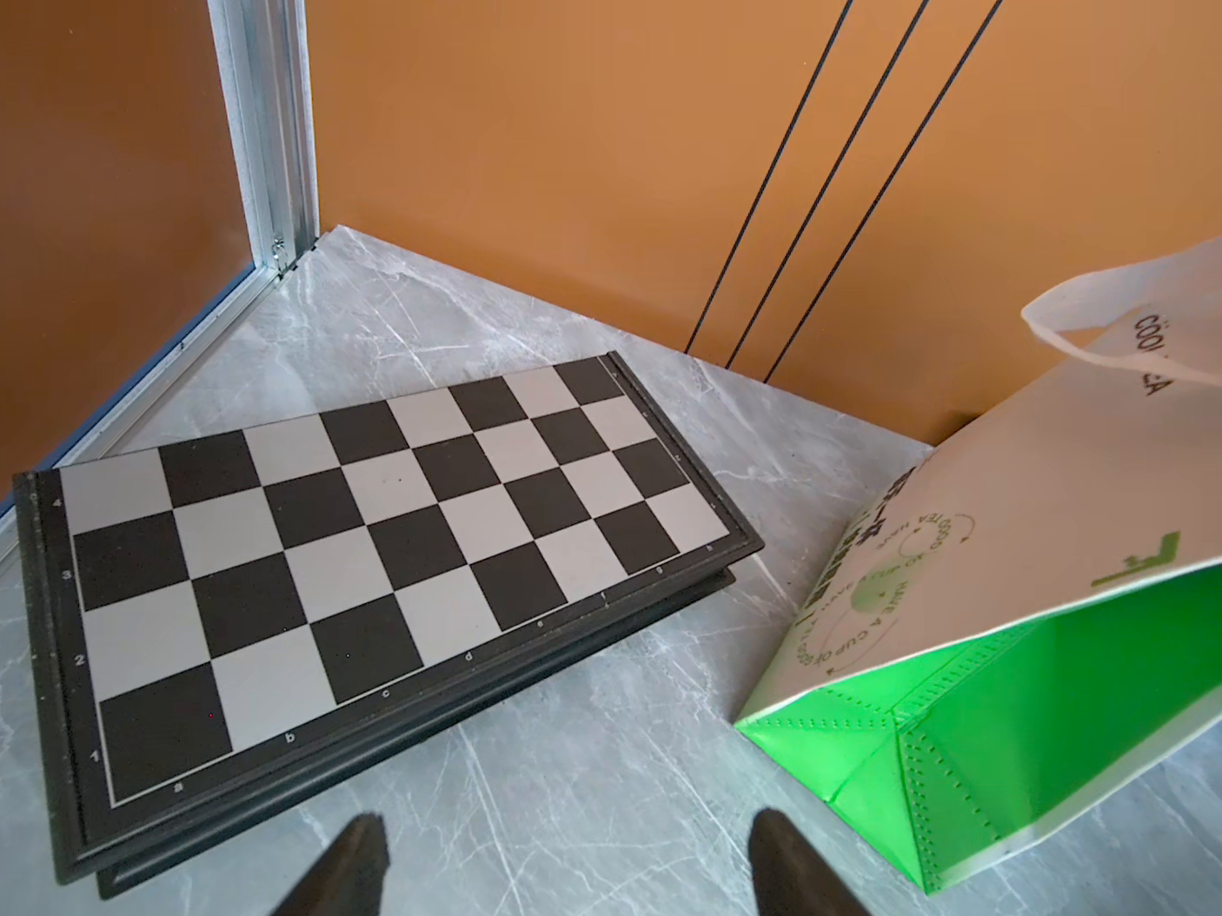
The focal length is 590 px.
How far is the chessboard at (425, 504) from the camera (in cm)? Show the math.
True span ≈ 31.4 cm
Edges: (38, 699), (646, 393)
Span in the image = √((646 - 38)² + (699 - 393)²) = 681 px
Depth = focal length × true span / span in the image = 590 × 31.4 / 681 = 27.2 cm
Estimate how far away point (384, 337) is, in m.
0.399
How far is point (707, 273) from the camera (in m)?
0.448
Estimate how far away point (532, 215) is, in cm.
44.2
